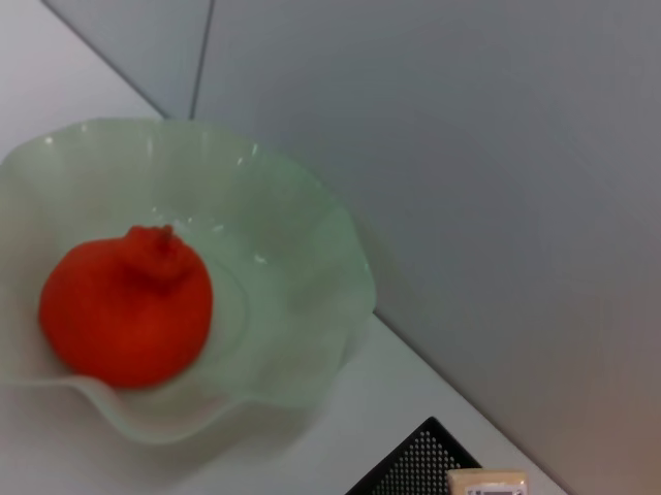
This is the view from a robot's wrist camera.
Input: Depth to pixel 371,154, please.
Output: Depth: 375 mm.
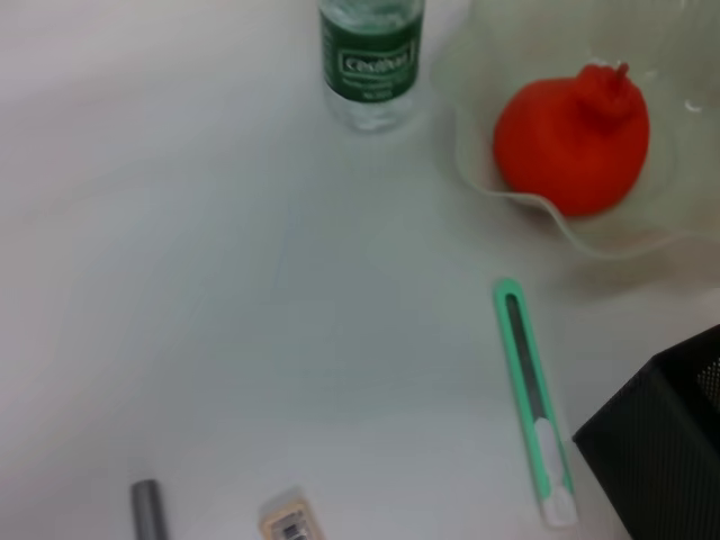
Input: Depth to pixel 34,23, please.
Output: Depth: 484 mm.
